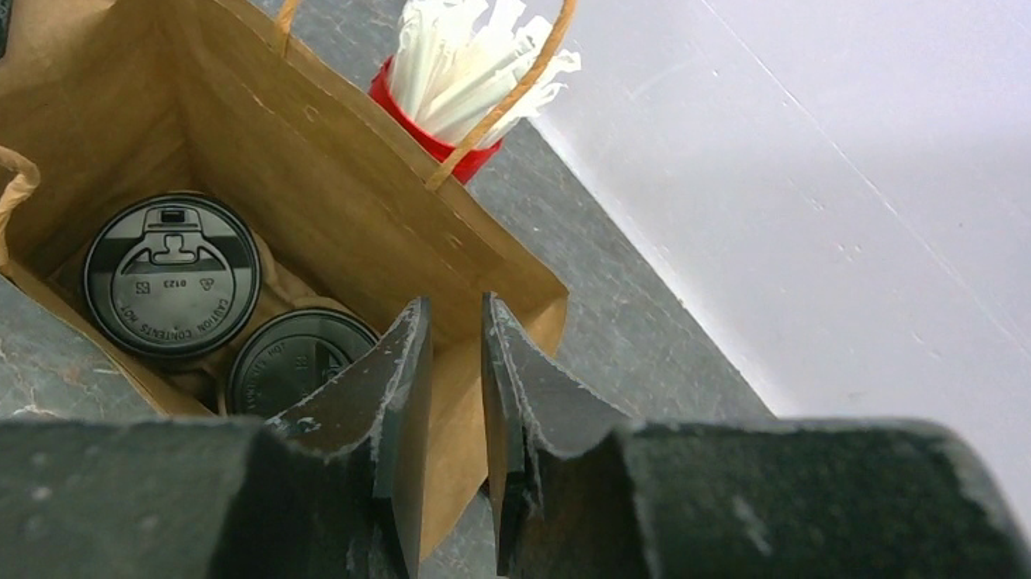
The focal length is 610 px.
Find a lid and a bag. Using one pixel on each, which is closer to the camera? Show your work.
Lid: pixel (173, 266), depth ≈ 33.5 cm
Bag: pixel (156, 94), depth ≈ 29.3 cm
Depths: 29.3 < 33.5
Closer to the camera: bag
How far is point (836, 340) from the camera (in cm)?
66.0
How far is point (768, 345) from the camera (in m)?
0.710
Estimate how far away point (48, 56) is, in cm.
21.9
